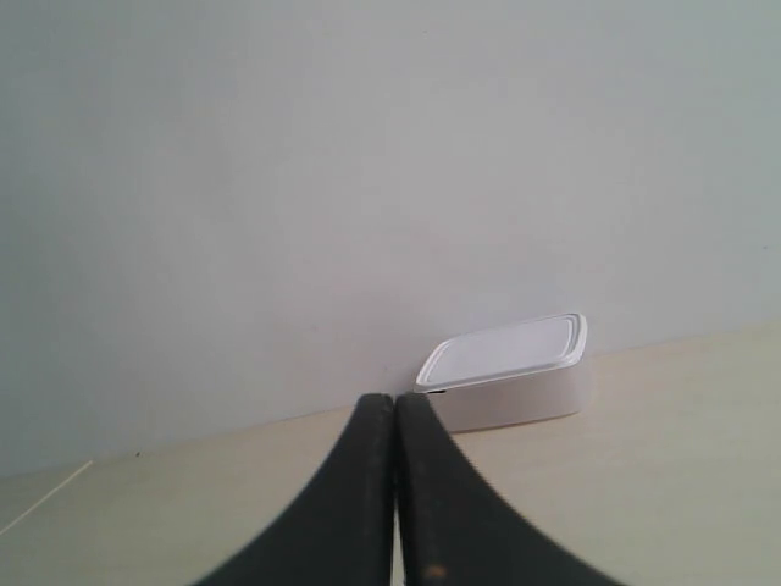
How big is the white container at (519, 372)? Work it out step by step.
Actual size ≈ 18.8 cm
Opposite edges: (418, 391), (582, 361)
Size in pixels = √((582 - 418)² + (391 - 361)²) = 167 px
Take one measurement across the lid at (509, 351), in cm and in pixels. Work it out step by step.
Actual size ≈ 20.1 cm
Opposite edges: (421, 369), (585, 336)
Size in pixels = √((585 - 421)² + (369 - 336)²) = 167 px
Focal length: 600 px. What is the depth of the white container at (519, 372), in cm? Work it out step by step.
Distance = focal length × actual size / size in pixels = 600 × 18.8 / 167 = 67.5 cm
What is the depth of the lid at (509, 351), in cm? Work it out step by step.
Distance = focal length × actual size / size in pixels = 600 × 20.1 / 167 = 72.2 cm
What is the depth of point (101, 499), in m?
0.897
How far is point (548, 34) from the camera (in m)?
0.635
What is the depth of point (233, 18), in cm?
72.2
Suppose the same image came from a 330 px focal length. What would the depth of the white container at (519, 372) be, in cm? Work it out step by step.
Distance = focal length × actual size / size in pixels = 330 × 18.8 / 167 = 37.1 cm
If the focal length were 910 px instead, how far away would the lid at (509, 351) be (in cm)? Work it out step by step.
Distance = focal length × actual size / size in pixels = 910 × 20.1 / 167 = 109.5 cm
